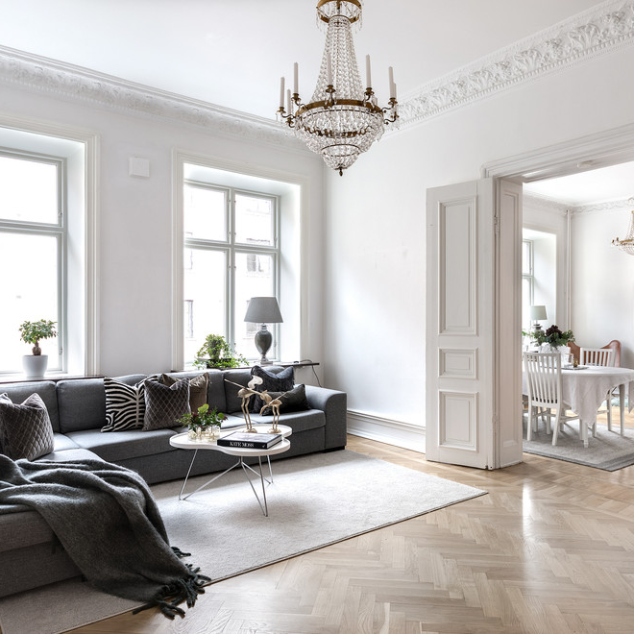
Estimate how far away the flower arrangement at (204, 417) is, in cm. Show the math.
Opposite edges: (178, 419), (225, 417)
Physical span ~ 32.2 cm
Apparent span = sqrt((225 - 178)**2 + (419 - 417)**2) = 47 px
Focal length ~ 540 px
Depth = focal length * physical span / apparent span = 540 * 32.2 / 47 = 370.0 cm
